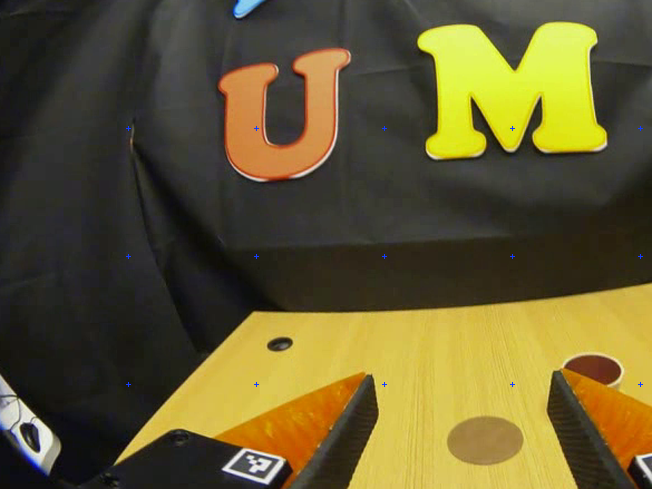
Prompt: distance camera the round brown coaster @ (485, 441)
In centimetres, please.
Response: 31 cm

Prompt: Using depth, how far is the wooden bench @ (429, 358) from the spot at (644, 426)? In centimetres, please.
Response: 47 cm

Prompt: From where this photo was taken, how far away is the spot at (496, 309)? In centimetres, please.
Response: 61 cm

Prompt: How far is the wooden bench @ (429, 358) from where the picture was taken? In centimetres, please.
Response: 51 cm

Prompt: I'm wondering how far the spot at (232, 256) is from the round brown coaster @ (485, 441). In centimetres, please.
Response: 63 cm

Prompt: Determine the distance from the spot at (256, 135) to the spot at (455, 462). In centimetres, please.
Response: 70 cm

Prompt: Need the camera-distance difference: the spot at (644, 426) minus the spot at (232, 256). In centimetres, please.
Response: -71 cm

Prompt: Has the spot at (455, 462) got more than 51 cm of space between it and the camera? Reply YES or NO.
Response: NO

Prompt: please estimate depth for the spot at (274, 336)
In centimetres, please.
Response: 66 cm

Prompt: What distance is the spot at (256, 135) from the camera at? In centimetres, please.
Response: 69 cm

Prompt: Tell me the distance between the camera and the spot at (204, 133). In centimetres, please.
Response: 72 cm

